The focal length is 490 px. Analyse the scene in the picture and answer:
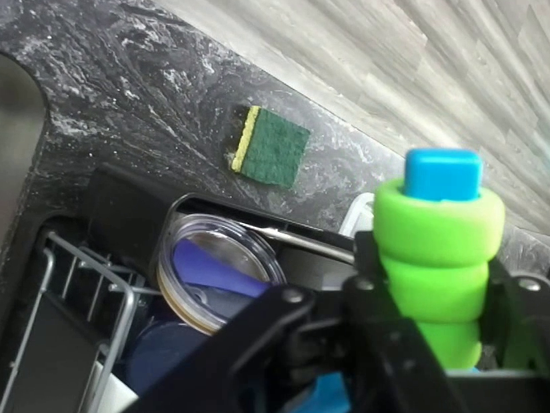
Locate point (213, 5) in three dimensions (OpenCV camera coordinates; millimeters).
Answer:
(-175, -585, 1454)

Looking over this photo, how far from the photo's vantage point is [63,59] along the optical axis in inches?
15.18

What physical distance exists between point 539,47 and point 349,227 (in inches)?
121.54

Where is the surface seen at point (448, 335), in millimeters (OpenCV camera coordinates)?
(51, 38, 140)

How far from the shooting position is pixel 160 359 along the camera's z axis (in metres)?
0.293

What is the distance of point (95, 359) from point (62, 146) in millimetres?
188

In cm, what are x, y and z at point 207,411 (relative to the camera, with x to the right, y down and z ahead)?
(-1.1, 3.5, 8.6)

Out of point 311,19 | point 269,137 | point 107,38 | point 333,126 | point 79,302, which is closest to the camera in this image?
point 79,302

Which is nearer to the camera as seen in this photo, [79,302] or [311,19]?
[79,302]

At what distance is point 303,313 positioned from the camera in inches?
4.50

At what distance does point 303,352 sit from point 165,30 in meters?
0.379

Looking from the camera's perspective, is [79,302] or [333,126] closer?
[79,302]

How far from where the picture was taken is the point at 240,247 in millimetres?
342

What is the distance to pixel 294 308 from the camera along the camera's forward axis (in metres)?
0.115

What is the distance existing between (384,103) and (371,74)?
0.162 meters

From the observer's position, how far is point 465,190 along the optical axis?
0.454 ft

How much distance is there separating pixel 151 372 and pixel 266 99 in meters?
0.319

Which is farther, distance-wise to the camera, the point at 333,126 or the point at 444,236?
the point at 333,126

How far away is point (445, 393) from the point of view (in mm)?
77

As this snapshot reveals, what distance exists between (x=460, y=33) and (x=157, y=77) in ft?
7.607

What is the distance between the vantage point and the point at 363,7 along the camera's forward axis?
6.134 feet

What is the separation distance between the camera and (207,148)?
488mm

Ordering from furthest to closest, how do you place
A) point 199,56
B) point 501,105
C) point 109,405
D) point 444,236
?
point 501,105 → point 199,56 → point 109,405 → point 444,236
